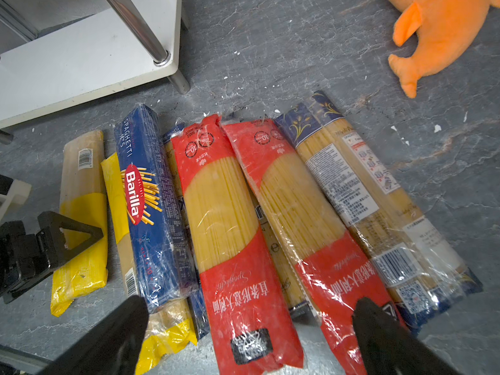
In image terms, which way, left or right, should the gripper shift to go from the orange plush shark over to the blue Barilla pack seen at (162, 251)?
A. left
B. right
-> A
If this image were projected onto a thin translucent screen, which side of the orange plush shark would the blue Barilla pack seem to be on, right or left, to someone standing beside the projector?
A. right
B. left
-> B
